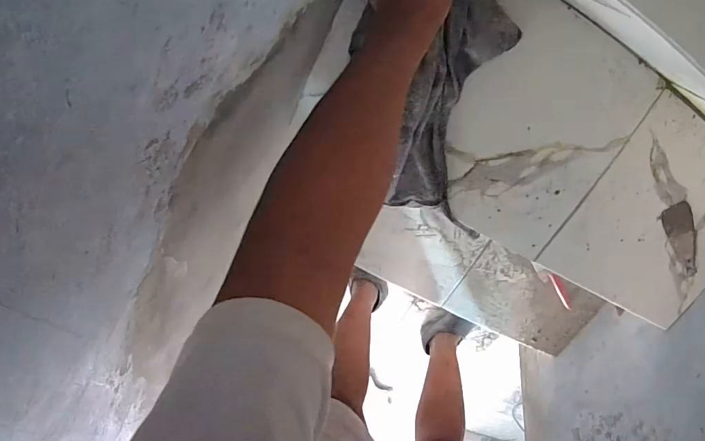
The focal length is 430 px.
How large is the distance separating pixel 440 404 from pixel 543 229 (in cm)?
55.3

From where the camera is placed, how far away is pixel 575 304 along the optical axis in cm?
77.8

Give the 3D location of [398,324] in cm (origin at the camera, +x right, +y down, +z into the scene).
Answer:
(24.2, 57.6, 231.9)

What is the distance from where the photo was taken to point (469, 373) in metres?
2.648

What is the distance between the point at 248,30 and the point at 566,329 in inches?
33.22

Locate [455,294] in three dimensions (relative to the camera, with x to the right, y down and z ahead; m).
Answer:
(0.207, 0.153, 0.850)

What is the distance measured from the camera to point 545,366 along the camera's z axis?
0.904 m

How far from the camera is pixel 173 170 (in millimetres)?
288

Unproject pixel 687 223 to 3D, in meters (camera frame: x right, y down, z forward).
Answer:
(0.448, 0.012, 0.448)

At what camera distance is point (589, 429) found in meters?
0.632

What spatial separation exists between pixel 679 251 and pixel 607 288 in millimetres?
122

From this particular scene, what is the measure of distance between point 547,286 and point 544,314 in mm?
77

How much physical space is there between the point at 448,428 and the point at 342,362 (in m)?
0.267

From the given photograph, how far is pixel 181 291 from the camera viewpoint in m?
0.427

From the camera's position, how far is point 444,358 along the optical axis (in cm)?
100.3

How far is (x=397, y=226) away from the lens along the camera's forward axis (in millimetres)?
817

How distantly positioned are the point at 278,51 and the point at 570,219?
15.84 inches

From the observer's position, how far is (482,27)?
0.387 m
